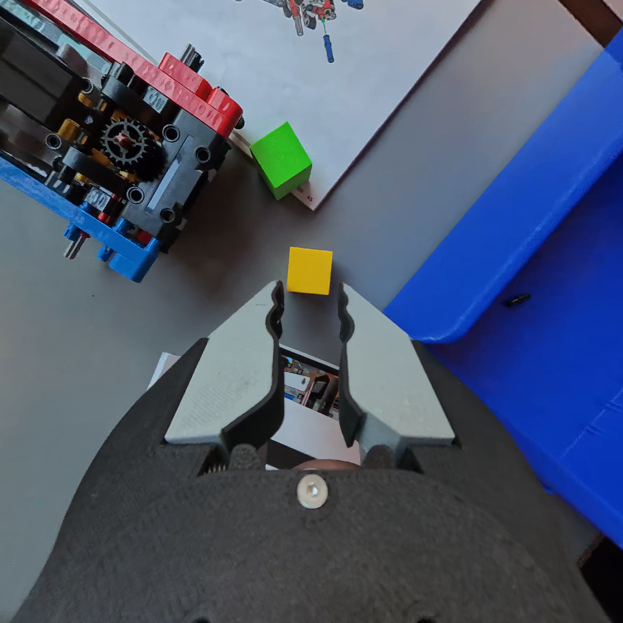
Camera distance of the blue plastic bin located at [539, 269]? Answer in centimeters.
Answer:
18 centimeters
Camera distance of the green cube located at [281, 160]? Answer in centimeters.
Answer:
14 centimeters
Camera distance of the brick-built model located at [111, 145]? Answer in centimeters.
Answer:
11 centimeters
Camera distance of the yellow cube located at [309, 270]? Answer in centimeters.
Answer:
15 centimeters
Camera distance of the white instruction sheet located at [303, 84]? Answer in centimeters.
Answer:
16 centimeters
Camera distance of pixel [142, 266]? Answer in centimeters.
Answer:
12 centimeters
